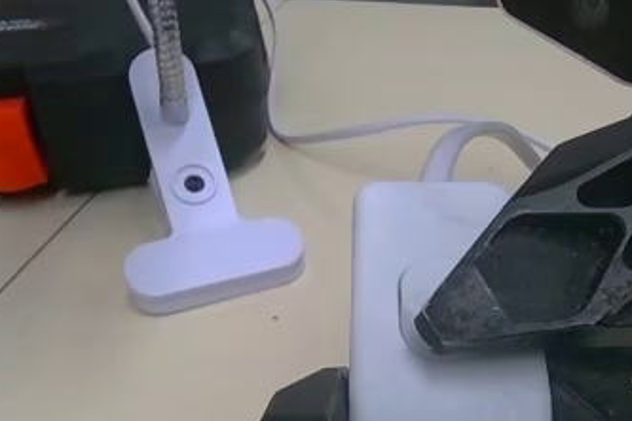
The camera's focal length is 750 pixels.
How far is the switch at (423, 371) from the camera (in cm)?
8.5
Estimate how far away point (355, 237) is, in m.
0.099
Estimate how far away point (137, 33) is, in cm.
34.4
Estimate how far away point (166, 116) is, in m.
0.312
